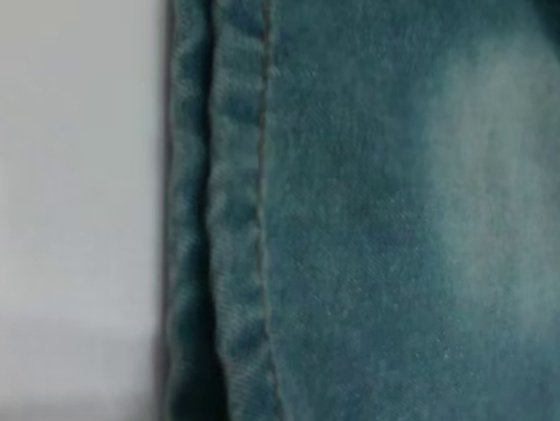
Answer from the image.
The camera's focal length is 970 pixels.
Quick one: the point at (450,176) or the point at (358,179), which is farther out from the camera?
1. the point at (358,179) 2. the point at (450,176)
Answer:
2. the point at (450,176)
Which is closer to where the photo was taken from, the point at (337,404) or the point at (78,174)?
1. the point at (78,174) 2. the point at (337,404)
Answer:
1. the point at (78,174)
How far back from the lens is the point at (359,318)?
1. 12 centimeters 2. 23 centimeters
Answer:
2. 23 centimeters
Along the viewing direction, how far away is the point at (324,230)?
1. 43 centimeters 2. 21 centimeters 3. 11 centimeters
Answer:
2. 21 centimeters
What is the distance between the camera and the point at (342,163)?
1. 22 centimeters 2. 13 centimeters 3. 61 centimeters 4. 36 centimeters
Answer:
1. 22 centimeters
